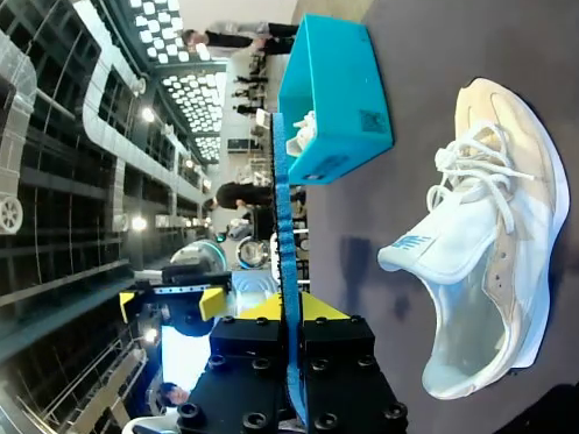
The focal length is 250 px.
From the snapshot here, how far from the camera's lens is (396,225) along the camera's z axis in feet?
1.277

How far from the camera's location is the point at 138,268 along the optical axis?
6.322 meters

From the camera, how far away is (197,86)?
6615mm

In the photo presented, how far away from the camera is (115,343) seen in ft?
14.648

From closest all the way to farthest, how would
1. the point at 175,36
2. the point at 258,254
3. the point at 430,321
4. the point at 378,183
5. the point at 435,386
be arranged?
the point at 435,386, the point at 430,321, the point at 378,183, the point at 258,254, the point at 175,36

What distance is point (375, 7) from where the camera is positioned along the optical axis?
1.133 ft

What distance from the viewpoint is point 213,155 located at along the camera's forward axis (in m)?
7.516

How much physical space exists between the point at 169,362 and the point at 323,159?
2.215 m

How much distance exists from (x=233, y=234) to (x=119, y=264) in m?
4.673

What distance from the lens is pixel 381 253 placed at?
146 millimetres

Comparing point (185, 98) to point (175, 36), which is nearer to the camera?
point (175, 36)

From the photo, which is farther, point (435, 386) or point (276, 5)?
point (276, 5)

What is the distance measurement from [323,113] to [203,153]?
7.939 metres

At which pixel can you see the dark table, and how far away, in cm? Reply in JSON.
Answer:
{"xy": [453, 22], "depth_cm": 18.6}

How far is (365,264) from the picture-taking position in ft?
1.649

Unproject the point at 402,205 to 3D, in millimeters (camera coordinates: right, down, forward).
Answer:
(184, -17, 370)

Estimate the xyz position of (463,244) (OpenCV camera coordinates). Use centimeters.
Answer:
(9.7, 1.7, 11.2)

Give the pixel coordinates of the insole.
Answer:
(280, 208)

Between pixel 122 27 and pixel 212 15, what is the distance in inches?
105.20
